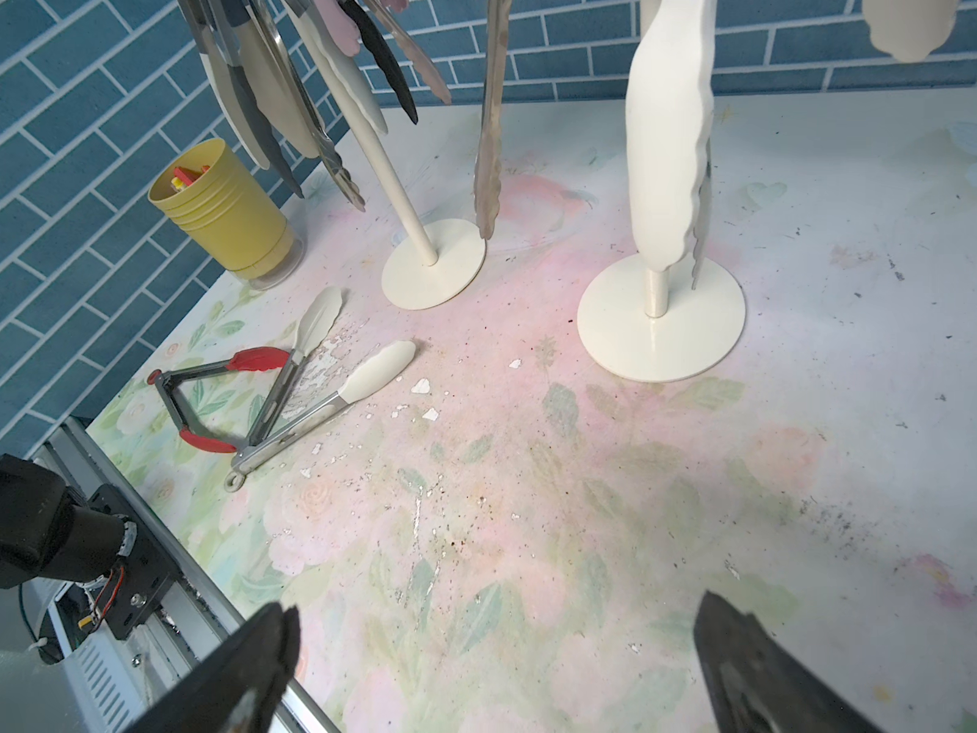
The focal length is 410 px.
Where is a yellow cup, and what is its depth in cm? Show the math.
Location: (225, 209)
Endpoints: (197, 242), (257, 182)
Size in pixels = sqrt((257 - 197)^2 + (242 - 182)^2) = 85 px
Actual size ≈ 10.7 cm
Distance = focal length * actual size / size in pixels = 410 * 10.7 / 85 = 51.6 cm
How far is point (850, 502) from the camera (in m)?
0.266
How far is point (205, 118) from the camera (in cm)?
65.8
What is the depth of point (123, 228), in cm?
61.5
